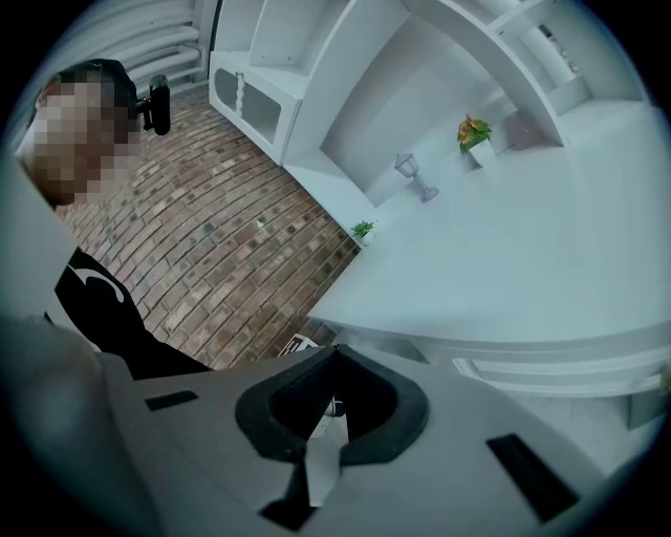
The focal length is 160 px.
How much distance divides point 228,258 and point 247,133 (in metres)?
0.562

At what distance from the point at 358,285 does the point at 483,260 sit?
0.926 ft

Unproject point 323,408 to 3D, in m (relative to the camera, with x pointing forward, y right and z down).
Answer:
(0.084, -0.009, 0.093)

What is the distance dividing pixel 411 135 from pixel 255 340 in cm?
98.5

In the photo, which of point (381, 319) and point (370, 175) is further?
point (370, 175)

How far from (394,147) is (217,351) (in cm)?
105.0

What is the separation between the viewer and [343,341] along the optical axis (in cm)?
49.2

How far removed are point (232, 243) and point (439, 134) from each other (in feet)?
2.922

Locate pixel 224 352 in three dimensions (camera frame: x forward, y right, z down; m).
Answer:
(0.459, -0.403, 0.309)

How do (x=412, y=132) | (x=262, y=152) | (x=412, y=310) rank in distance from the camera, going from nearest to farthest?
(x=412, y=310) < (x=412, y=132) < (x=262, y=152)

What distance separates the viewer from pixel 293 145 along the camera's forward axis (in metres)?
0.520

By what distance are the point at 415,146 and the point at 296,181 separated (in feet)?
1.902

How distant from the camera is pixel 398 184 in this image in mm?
650

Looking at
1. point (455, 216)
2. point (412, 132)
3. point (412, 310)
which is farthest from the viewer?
point (412, 132)

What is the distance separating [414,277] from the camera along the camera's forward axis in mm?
246

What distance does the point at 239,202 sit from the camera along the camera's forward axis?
0.599m

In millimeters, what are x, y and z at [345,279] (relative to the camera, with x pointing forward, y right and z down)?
(525, 28, 42)

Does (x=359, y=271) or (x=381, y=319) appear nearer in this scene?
(x=381, y=319)

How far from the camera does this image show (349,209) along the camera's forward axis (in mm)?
682

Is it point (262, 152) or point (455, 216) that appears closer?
point (455, 216)

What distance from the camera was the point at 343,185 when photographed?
70.1cm

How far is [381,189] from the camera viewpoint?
0.725 meters

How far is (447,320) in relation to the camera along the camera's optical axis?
5.54 inches
